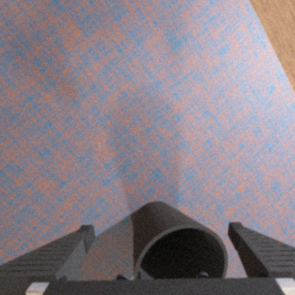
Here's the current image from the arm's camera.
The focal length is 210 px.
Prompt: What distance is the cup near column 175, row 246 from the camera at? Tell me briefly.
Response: Close to 8.7 inches.

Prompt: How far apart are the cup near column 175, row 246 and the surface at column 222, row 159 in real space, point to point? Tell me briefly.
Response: Approximately 4.6 inches.

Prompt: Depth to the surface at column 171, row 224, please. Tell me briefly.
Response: Approximately 5.9 inches.

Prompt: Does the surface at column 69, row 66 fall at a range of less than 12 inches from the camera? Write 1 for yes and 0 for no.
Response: 1

